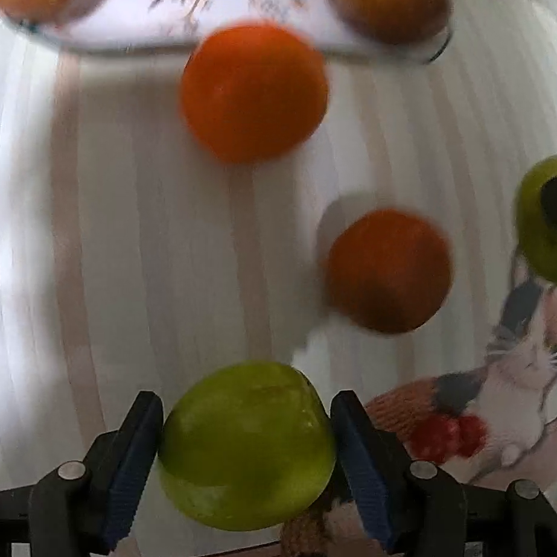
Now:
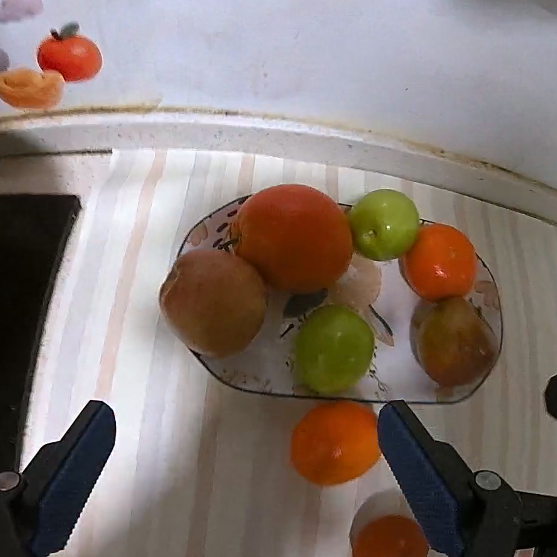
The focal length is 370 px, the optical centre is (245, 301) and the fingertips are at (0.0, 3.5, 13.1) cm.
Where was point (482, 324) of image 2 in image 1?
out of view
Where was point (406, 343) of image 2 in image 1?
[324, 11]
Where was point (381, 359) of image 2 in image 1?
[296, 21]
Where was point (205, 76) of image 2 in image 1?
out of view
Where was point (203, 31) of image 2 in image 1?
out of view
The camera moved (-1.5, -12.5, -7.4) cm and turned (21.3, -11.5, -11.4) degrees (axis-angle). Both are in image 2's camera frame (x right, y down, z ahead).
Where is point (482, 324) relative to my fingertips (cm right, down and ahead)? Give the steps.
Match in image 1: out of view, so can't triangulate
Depth by eye ≈ 22.3 cm
Right of the camera ≈ 16.7 cm
Down from the camera ≈ 1.7 cm
From the fingertips = (right, down, depth) - fingertips = (16.7, 1.7, 22.3) - (0.0, 3.5, 13.1) = (16.7, -1.8, 9.2) cm
Between the fingers? no
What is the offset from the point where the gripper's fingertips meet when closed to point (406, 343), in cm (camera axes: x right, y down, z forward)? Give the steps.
Match in image 1: (324, 11)
Lens distortion: too large to triangulate
Depth by eye ≈ 27.6 cm
Right of the camera ≈ 12.9 cm
Down from the camera ≈ 3.4 cm
From the fingertips = (right, down, depth) - fingertips = (12.9, 3.4, 27.6) - (0.0, 3.5, 13.1) = (12.9, -0.1, 14.5) cm
Between the fingers? no
